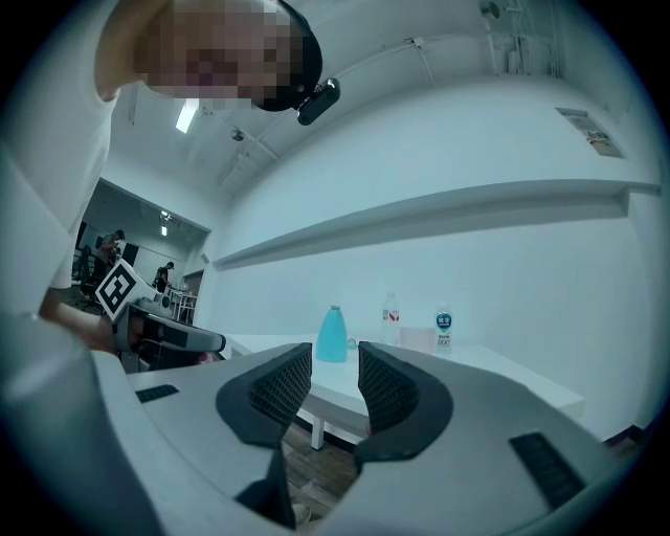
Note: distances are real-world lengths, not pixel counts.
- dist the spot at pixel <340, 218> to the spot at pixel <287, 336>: 76.2 cm
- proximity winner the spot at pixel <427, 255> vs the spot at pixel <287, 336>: the spot at pixel <287, 336>
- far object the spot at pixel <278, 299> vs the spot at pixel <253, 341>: the spot at pixel <278, 299>
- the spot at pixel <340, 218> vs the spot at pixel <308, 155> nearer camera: the spot at pixel <340, 218>
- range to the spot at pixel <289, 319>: 118.8 cm
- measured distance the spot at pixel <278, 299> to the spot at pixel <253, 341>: 91.6 cm
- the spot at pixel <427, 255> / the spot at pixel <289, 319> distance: 106.4 cm
